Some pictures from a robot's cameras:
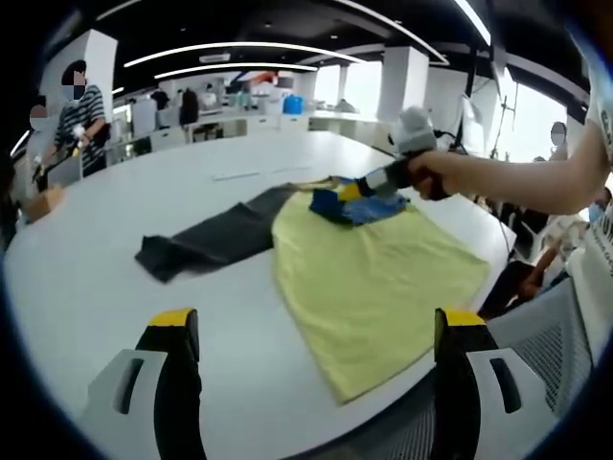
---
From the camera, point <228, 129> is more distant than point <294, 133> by 299 centimeters.
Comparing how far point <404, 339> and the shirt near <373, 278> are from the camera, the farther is the shirt near <373, 278>.
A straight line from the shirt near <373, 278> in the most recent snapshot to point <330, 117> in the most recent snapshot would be 288 centimeters long.
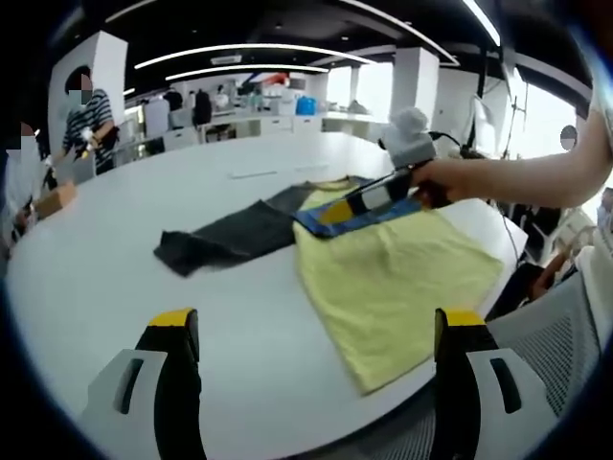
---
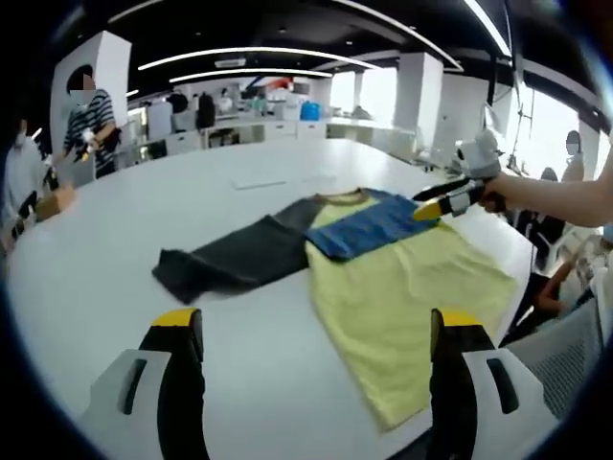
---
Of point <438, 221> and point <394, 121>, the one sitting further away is point <394, 121>.
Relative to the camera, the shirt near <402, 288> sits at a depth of 25 centimeters.
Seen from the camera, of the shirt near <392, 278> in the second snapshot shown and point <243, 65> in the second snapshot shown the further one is point <243, 65> in the second snapshot shown.
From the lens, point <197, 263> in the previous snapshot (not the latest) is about 26 centimeters away.
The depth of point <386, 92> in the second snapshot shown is 397 centimeters.
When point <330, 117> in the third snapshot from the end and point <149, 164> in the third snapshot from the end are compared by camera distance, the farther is point <330, 117> in the third snapshot from the end.
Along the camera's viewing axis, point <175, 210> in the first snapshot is 36 centimeters out.
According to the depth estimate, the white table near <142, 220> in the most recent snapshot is 35 centimeters from the camera.
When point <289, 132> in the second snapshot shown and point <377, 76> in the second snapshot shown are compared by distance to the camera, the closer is point <289, 132> in the second snapshot shown.
